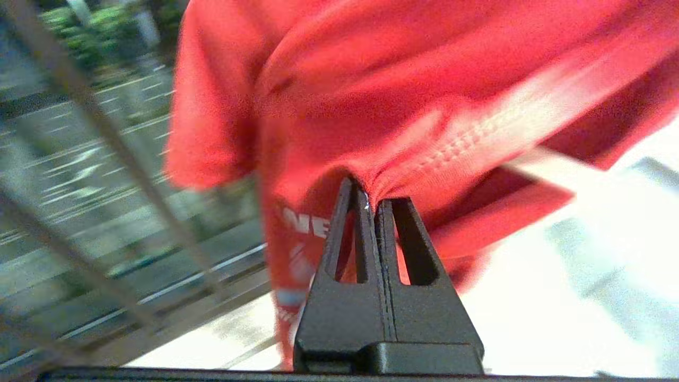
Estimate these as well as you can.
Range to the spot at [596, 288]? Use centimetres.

97.3 cm

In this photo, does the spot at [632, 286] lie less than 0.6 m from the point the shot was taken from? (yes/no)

no

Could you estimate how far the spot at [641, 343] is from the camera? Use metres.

0.875 m

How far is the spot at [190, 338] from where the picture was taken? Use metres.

0.668 m

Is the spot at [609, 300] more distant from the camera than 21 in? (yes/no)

yes

